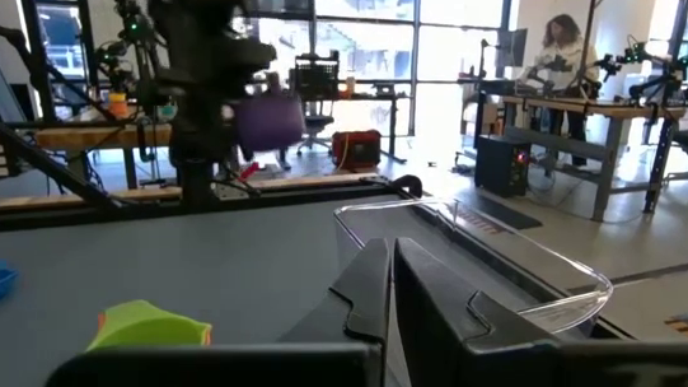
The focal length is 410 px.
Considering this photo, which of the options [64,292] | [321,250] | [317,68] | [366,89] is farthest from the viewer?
[366,89]

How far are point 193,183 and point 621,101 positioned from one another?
375.1 cm

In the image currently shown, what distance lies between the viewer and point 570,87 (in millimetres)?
3624

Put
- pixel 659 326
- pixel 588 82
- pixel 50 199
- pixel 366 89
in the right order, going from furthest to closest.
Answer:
pixel 366 89
pixel 588 82
pixel 659 326
pixel 50 199

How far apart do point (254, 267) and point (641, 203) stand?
4.527 meters

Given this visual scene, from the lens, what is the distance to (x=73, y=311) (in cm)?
43.8

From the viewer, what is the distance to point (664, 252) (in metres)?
2.809

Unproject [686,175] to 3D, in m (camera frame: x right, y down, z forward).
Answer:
(3.498, -0.189, 4.063)

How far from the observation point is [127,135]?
174.1 centimetres

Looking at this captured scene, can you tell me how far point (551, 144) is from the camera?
3662mm

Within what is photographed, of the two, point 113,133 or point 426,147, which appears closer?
point 113,133

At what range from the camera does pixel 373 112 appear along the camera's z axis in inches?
207.98

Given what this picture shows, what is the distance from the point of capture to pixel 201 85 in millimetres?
481

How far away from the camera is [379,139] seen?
5212 mm

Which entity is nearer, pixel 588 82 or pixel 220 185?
pixel 220 185

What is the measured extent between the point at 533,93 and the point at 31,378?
4175mm

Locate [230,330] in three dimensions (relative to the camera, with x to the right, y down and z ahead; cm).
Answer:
(-10.9, 13.2, 40.6)

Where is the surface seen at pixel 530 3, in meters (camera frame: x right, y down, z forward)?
(2.093, -2.128, 4.537)

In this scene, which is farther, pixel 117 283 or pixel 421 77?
pixel 421 77

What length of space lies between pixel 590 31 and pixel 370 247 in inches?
174.06

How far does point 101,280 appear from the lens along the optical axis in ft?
1.652

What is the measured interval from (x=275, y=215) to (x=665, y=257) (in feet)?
10.164

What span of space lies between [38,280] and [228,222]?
0.880ft
